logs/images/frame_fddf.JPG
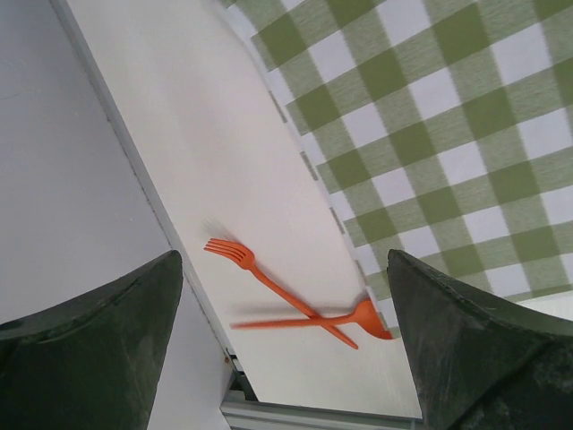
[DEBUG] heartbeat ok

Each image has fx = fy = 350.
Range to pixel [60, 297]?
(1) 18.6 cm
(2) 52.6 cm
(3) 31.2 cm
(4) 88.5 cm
3
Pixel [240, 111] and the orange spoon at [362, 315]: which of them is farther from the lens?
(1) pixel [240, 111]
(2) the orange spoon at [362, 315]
2
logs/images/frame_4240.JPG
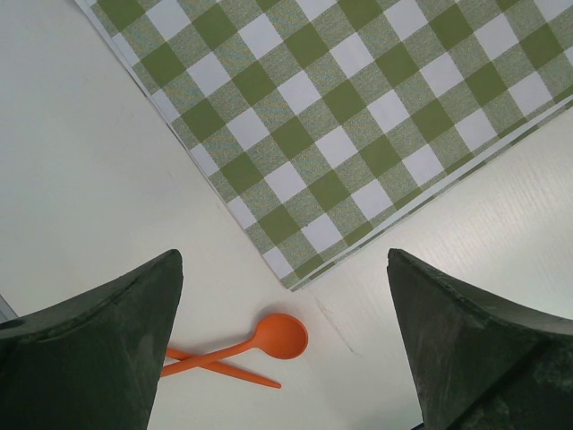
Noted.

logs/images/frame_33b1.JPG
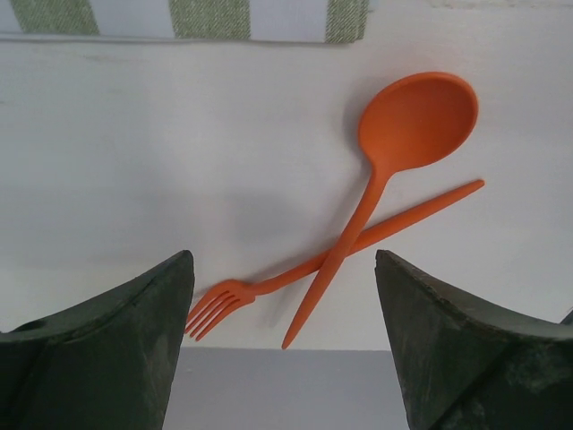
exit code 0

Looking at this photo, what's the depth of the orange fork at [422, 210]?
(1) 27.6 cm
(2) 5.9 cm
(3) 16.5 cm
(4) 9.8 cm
3
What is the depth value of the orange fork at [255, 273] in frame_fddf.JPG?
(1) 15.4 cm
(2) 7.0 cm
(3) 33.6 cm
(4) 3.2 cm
3
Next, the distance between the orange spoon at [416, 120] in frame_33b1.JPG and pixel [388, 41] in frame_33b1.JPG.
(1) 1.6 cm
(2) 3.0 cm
2
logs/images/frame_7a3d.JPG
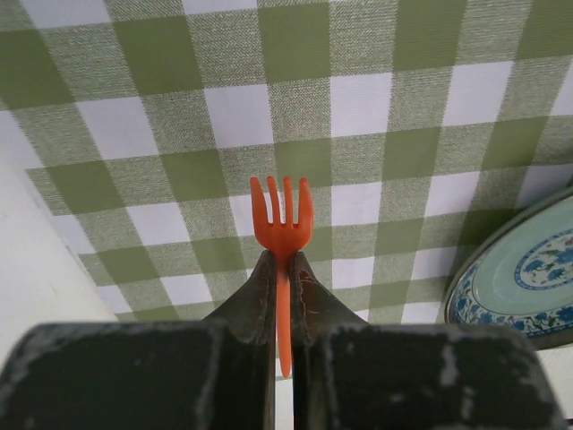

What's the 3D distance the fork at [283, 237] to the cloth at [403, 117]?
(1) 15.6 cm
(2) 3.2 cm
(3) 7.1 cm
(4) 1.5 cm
3
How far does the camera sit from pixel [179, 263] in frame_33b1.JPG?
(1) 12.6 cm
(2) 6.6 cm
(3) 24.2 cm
1
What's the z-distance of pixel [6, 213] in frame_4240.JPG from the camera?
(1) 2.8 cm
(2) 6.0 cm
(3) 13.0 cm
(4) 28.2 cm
4
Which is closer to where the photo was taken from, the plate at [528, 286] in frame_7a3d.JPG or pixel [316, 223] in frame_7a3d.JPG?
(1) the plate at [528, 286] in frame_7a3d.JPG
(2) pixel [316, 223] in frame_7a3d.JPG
2
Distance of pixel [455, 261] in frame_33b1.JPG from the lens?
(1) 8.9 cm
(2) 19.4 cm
2
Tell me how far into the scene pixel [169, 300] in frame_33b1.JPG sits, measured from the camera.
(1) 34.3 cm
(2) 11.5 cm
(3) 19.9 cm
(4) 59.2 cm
2
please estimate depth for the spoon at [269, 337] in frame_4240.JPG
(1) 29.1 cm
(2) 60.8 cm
1
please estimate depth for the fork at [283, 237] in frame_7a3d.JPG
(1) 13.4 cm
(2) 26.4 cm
1
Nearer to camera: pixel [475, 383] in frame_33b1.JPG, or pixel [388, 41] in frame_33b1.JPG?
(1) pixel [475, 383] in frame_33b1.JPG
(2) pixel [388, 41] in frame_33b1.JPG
1
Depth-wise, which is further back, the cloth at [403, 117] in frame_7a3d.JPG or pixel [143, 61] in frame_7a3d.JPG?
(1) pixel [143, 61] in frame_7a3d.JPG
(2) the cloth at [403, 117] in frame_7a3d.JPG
2
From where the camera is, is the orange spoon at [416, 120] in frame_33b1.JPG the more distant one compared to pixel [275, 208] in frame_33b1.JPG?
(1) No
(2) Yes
1
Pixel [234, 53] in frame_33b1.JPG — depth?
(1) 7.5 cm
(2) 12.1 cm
2
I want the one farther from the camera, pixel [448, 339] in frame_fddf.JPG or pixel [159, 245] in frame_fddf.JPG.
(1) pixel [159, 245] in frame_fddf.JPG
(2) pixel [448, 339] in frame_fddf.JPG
1
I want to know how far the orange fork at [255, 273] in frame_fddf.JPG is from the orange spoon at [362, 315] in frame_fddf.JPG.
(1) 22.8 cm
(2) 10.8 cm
2
